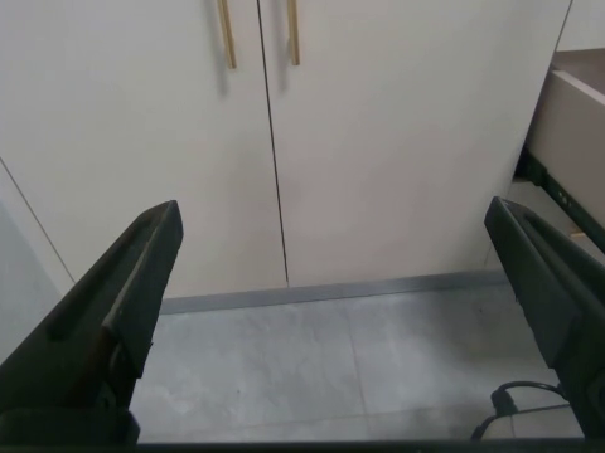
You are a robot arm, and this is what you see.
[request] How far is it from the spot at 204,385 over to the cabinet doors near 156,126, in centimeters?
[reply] 52.6 cm.
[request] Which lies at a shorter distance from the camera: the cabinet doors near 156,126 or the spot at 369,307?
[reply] The cabinet doors near 156,126.
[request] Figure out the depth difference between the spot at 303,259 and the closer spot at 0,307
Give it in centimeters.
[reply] 21.0 cm.
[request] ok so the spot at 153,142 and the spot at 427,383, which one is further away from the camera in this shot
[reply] The spot at 427,383.
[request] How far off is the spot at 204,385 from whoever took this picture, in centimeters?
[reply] 82.7 cm.
